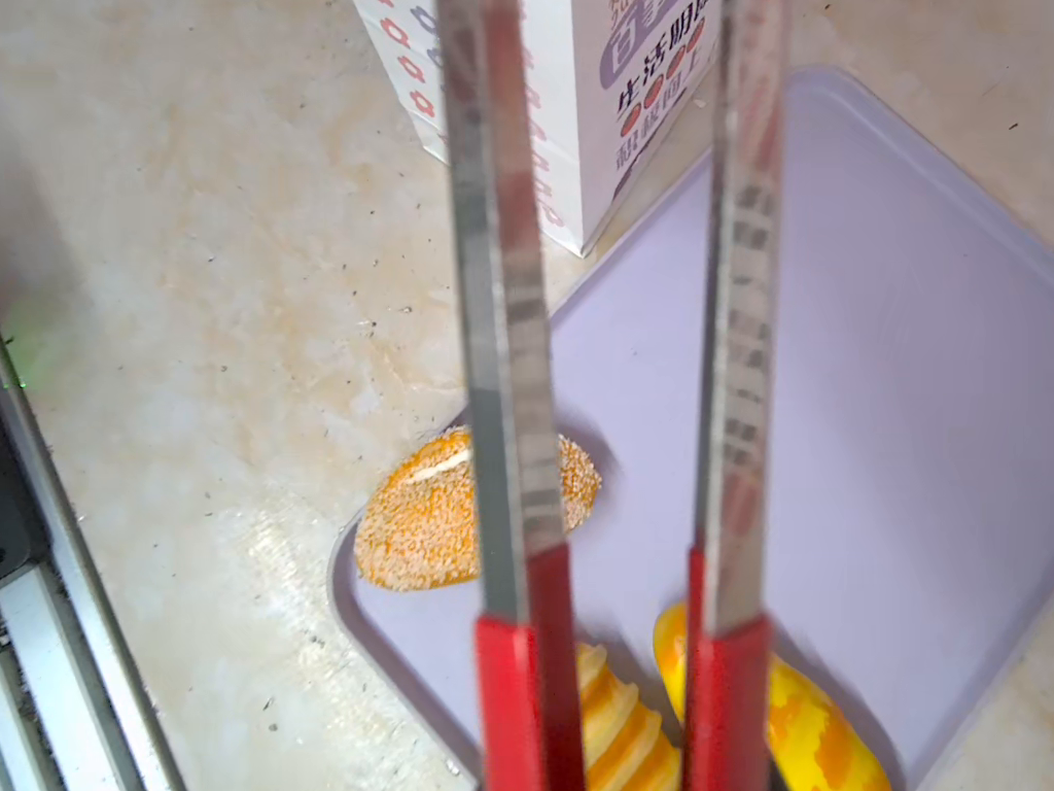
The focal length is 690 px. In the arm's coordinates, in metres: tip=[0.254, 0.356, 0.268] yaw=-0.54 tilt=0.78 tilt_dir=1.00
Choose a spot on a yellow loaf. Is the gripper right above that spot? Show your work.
Yellow loaf: at (830, 770)
Spot straight below the gripper: (619, 733)
Offset right in the picture ≈ 0.093 m
Offset up in the picture ≈ -0.054 m
Picture right, in the arm's axes = (cos(yaw), sin(yaw)) = (cos(-0.54), sin(-0.54)) = (0.858, -0.514)
Picture up, in the arm's axes = (-sin(yaw), cos(yaw)) = (0.514, 0.858)
Move = offset right × picture right + offset up × picture up = 0.093 × (0.858, -0.514) + (-0.054) × (0.514, 0.858) = (0.052, -0.094) m
New position = tip + move = (0.254, 0.356) + (0.052, -0.094) = (0.306, 0.262) m
Length of the move = √(0.052² + (-0.094)²) = 0.107 m
Lined up (within 0.02 m)? 0.107 ≥ 0.02, so no
